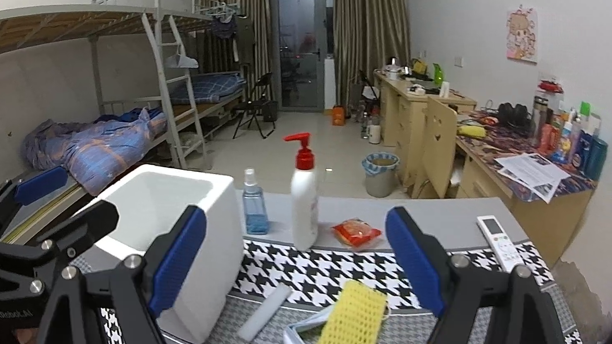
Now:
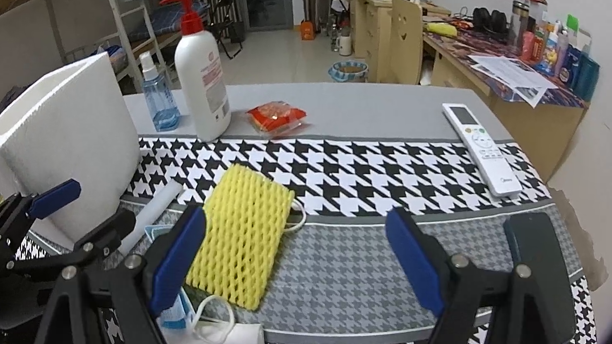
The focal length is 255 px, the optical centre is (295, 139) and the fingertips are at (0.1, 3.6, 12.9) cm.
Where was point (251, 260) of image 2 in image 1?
[364, 341]
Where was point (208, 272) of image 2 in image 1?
out of view
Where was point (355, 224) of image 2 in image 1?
[422, 313]
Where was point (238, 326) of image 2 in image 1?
out of view
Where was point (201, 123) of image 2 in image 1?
[300, 238]
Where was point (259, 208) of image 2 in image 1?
[369, 308]
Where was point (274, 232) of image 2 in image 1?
[377, 323]
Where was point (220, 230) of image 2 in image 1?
[346, 324]
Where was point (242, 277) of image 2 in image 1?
out of view
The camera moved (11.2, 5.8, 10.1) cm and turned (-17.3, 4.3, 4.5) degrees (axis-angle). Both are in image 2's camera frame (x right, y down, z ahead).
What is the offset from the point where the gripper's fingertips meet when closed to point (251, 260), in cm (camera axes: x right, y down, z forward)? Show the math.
Same point in image 1: (364, 341)
Lens distortion: too large to triangulate
Depth by eye ~ 18.5 cm
Right of the camera ~ -3.5 cm
Down from the camera ~ 9.7 cm
From the fingertips = (right, down, depth) - fingertips = (-3.5, 9.7, 18.5) - (0.1, 3.6, 12.9) = (-3.6, 6.1, 5.6) cm
Would closing now pinch that exact spot? no
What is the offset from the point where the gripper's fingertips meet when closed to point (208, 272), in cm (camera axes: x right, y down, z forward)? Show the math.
Same point in image 1: out of view, so can't triangulate
Depth by eye ~ 16.8 cm
Right of the camera ~ -6.7 cm
Down from the camera ~ 10.2 cm
From the fingertips = (right, down, depth) - fingertips = (-6.7, 10.2, 16.8) - (0.1, 3.6, 12.9) = (-6.8, 6.6, 3.9) cm
Would closing now pinch that exact spot? no
